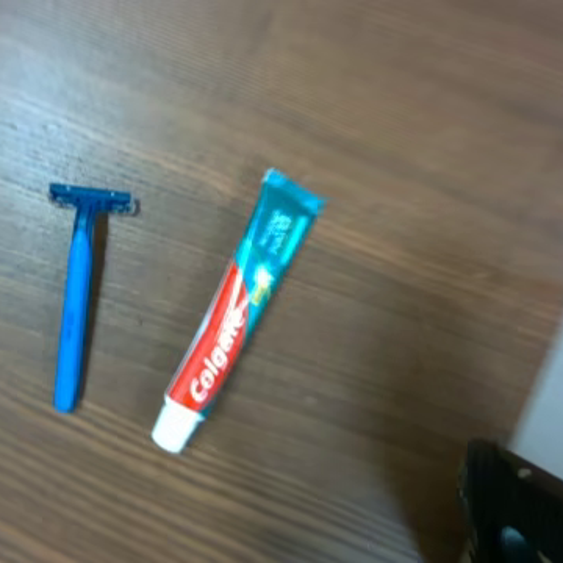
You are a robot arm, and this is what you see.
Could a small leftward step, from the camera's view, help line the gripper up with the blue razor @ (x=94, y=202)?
yes

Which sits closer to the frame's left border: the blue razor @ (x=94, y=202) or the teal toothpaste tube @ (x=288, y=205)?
the blue razor

